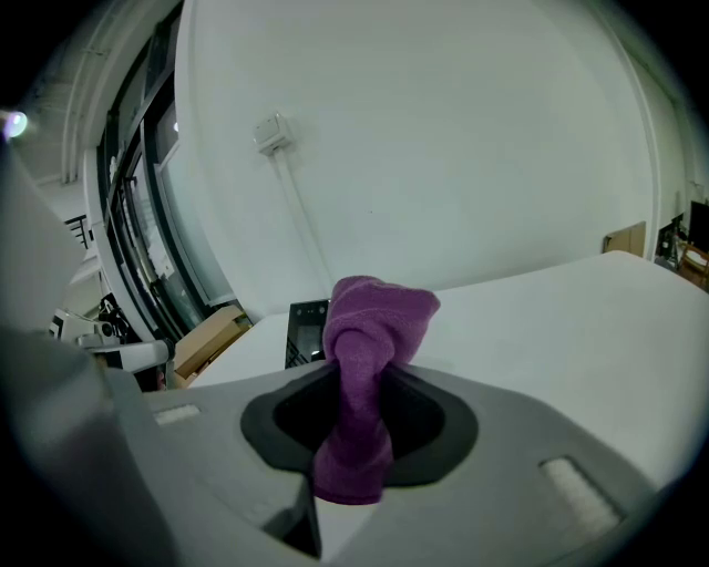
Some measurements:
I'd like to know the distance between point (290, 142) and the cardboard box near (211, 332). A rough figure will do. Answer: Around 0.63 meters.
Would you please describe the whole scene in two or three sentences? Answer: A wide-angle view from a gripper shows a purple cloth held between its dark jaws above a white table. A plain white wall with a small white fixture stands behind the table, and a dark flat object with a glossy surface rests on the tabletop. Dark-framed glass windows or doors and a brown cardboard box are visible on the left.
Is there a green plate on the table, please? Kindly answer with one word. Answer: No
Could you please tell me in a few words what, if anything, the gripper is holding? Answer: A purple cloth
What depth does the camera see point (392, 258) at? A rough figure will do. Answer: Around 0.43 meters.
